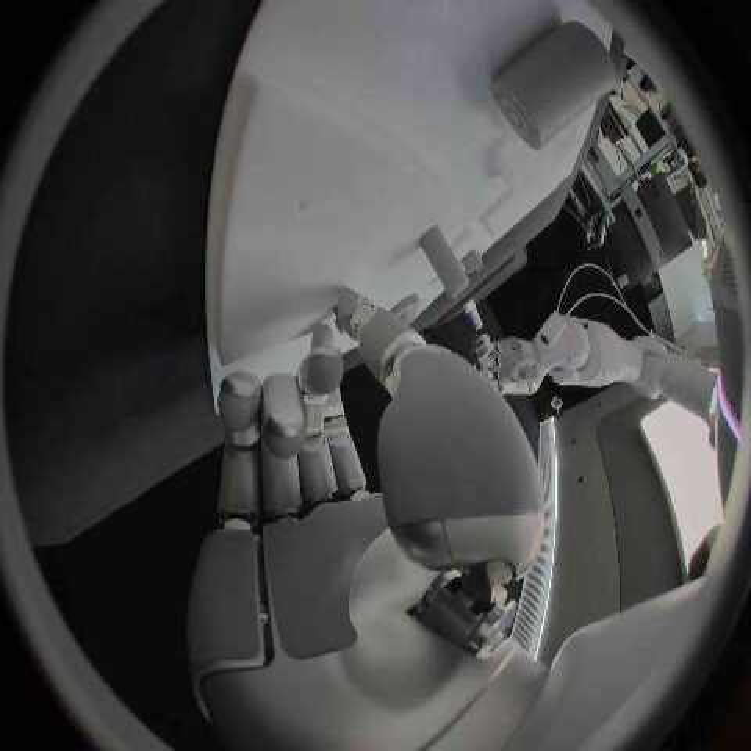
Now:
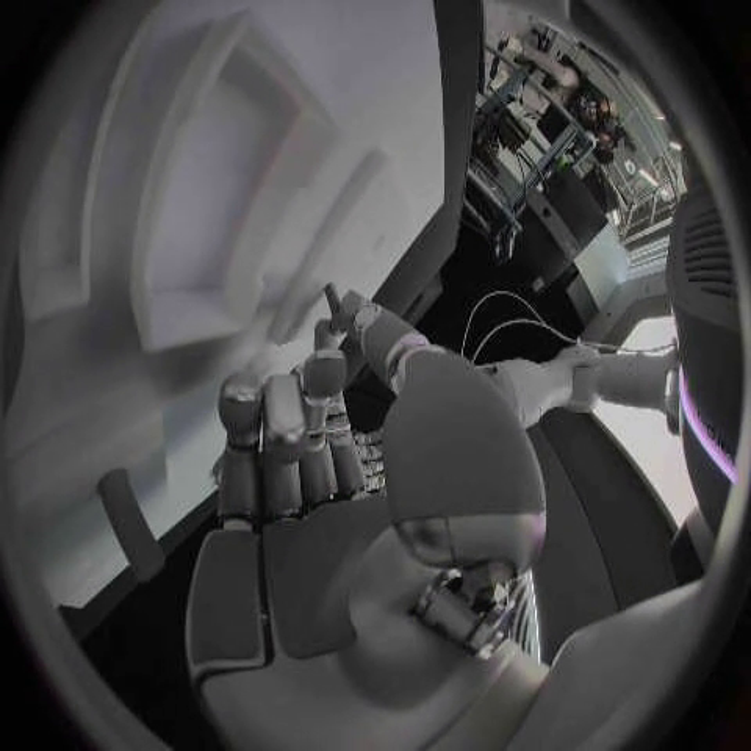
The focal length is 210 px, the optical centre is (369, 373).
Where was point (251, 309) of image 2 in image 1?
[497, 192]
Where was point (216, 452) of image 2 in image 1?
[401, 297]
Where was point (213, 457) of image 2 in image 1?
[397, 300]
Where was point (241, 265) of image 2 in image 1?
[513, 168]
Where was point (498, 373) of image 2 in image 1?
[588, 328]
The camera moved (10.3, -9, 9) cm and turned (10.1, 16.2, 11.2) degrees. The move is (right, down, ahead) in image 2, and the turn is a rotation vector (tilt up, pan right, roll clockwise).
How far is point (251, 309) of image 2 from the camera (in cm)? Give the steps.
Same point in image 1: (497, 192)
Lens distortion: too large to triangulate
Depth ≈ 9.4 cm
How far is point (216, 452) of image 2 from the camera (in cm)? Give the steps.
Same point in image 1: (401, 297)
Lens distortion: too large to triangulate
Depth ≈ 16.3 cm
